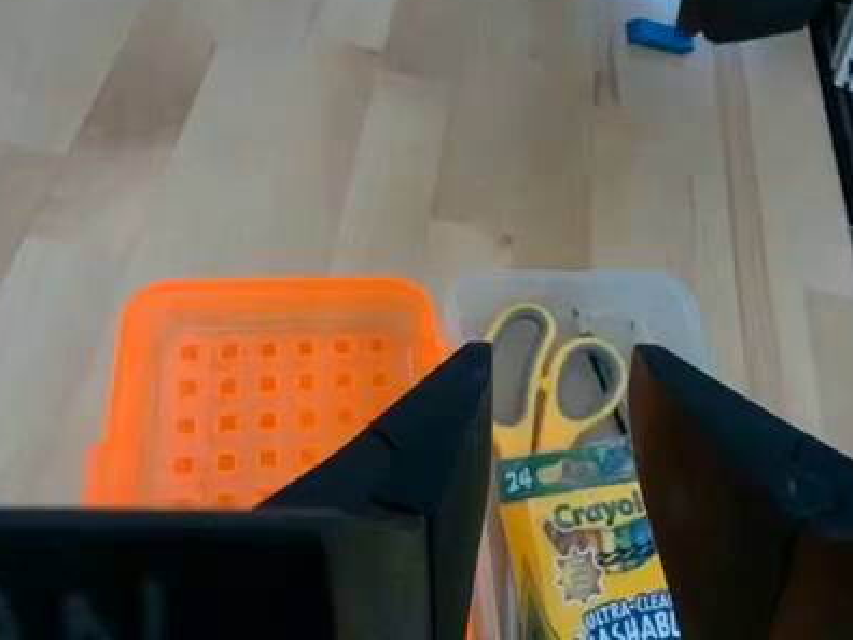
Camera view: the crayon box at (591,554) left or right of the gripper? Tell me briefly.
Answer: To line up with the crayon box at (591,554), the gripper must shift right.
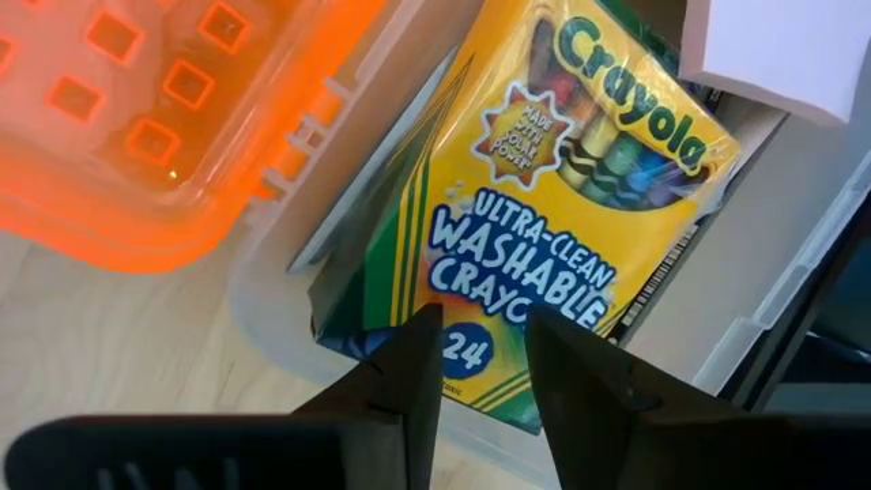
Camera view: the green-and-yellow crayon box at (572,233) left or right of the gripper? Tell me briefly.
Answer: To line up with the green-and-yellow crayon box at (572,233), the gripper must shift right.
